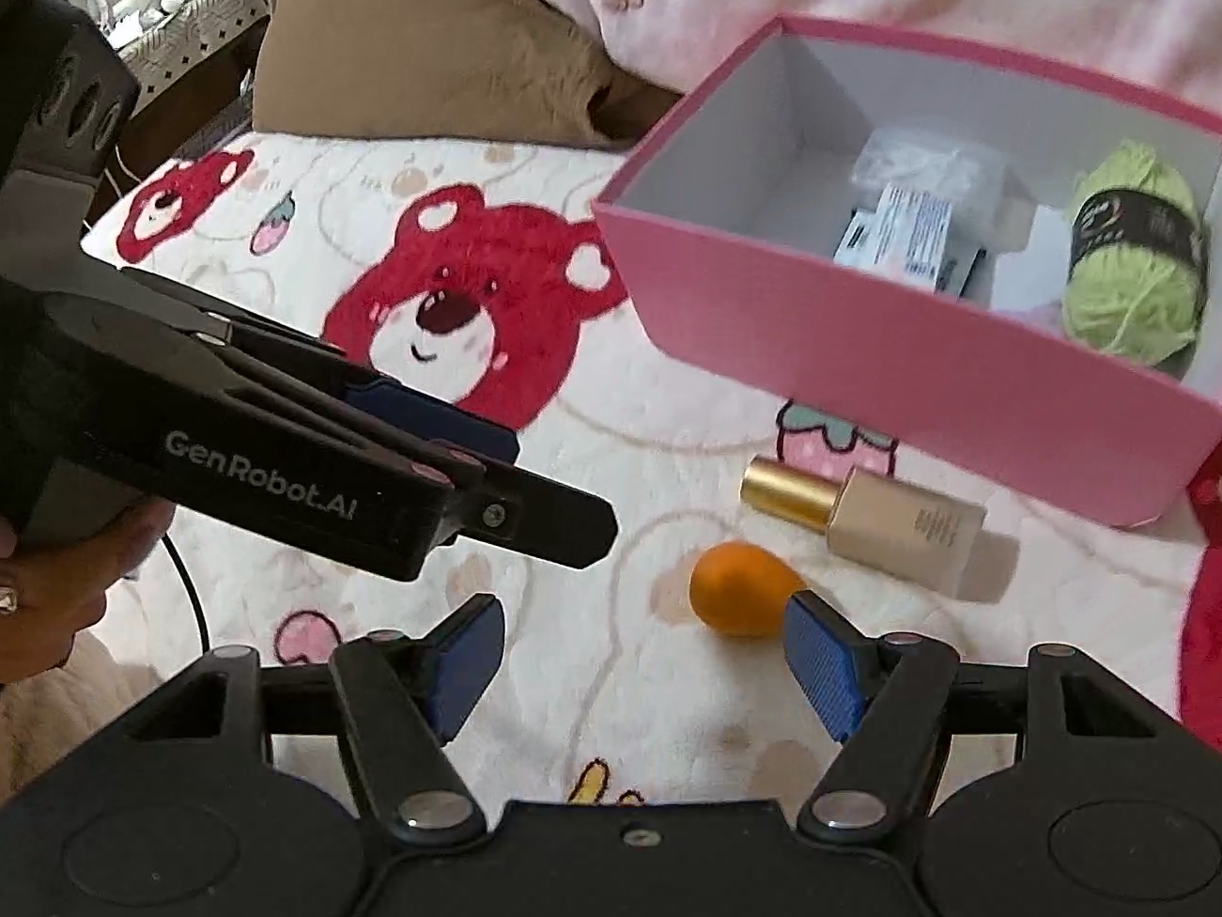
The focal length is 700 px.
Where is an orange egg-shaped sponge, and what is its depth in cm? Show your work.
Position in the image: (739, 585)
Opposite edges: (718, 632), (765, 550)
Apparent size = √((765 − 718)² + (632 − 550)²) = 95 px
Physical size ≈ 3.9 cm
Distance from the camera = focal length × physical size / apparent size = 700 × 3.9 / 95 = 28.7 cm
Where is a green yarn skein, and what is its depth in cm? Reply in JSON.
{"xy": [1130, 301], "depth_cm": 25.5}
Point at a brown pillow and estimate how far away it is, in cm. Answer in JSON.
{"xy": [400, 30], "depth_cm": 55.0}
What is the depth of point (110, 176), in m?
1.03
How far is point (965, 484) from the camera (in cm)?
30.3
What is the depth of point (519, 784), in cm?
27.3
